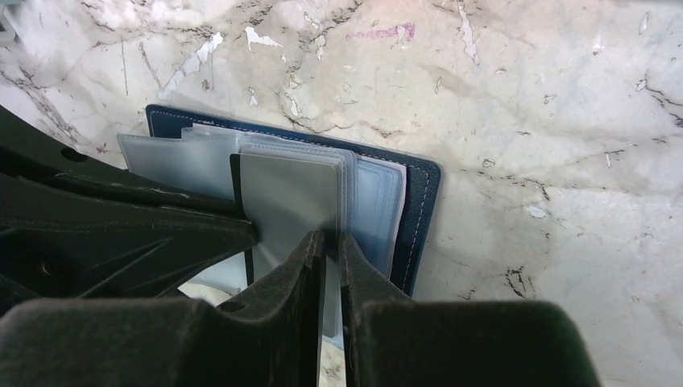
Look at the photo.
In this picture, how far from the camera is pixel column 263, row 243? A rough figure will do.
Roughly 18 centimetres

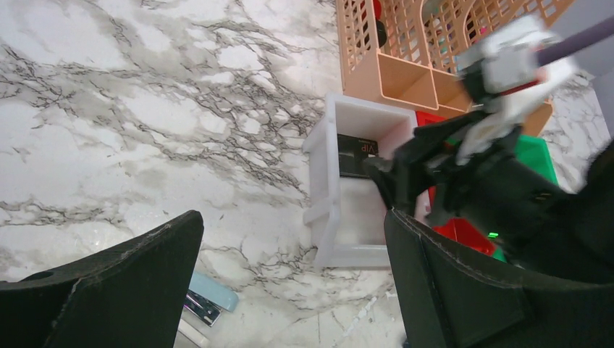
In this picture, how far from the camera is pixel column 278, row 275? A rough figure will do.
Roughly 34 centimetres

